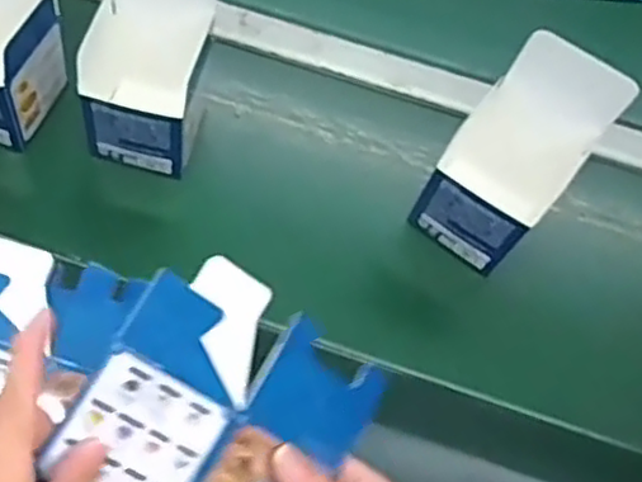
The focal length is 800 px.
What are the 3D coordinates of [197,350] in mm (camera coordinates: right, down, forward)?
(-60, 53, 391)

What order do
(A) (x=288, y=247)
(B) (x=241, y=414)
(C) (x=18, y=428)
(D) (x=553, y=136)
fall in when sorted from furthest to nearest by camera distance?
1. (A) (x=288, y=247)
2. (D) (x=553, y=136)
3. (B) (x=241, y=414)
4. (C) (x=18, y=428)

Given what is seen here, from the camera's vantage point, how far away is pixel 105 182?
65.2cm

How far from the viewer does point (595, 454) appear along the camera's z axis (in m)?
0.649

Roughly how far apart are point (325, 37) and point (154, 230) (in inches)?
9.37

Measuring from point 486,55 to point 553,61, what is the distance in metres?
0.200

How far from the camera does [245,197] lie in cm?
68.0

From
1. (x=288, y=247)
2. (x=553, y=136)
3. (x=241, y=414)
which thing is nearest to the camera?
(x=241, y=414)

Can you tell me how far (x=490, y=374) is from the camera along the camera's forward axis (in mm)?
687

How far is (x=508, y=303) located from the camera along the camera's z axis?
695 millimetres

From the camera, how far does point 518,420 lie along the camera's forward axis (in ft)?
2.142

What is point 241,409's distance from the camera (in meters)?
0.405

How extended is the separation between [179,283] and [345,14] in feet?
1.546

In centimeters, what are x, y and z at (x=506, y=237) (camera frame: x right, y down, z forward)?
(13.6, -0.3, 61.2)

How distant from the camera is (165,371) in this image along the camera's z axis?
0.381m

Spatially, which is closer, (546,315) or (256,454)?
(256,454)

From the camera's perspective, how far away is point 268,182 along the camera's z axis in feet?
2.236

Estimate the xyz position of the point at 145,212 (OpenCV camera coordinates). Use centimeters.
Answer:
(-14.7, -2.4, 66.3)

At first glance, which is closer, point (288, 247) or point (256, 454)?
point (256, 454)

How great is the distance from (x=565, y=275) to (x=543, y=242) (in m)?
0.039

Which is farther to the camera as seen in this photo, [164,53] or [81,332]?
[164,53]

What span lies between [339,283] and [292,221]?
0.065m

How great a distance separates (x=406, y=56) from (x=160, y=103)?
0.236m
